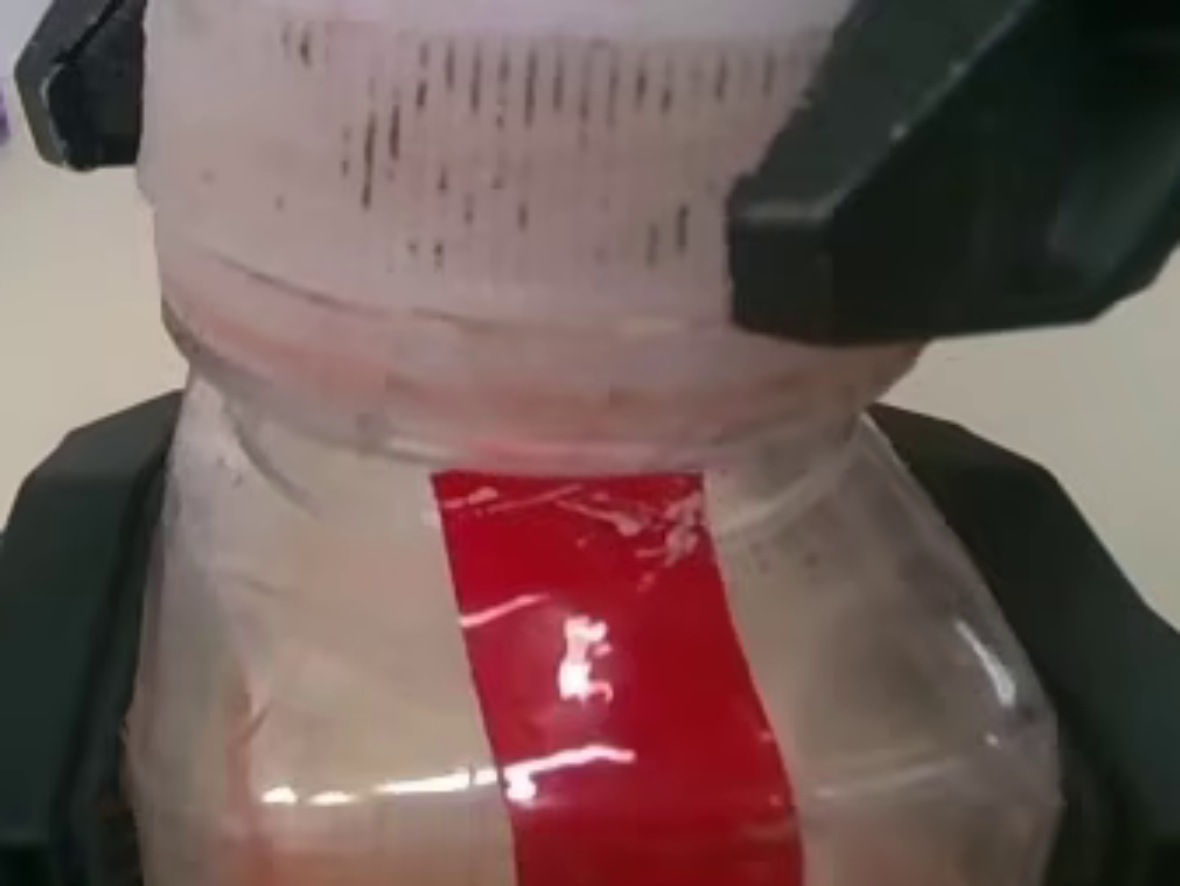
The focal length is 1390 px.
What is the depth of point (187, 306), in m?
0.066
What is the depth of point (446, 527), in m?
0.062
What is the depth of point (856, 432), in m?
0.068
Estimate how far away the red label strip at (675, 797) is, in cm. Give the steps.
Actual span ≈ 1.1 cm
Endpoints: (513, 824), (786, 780)
Span in pixels = √((786 - 513)² + (824 - 780)²) = 277 px
Depth = focal length · actual span / span in pixels = 1390 · 1.1 / 277 = 5.5 cm
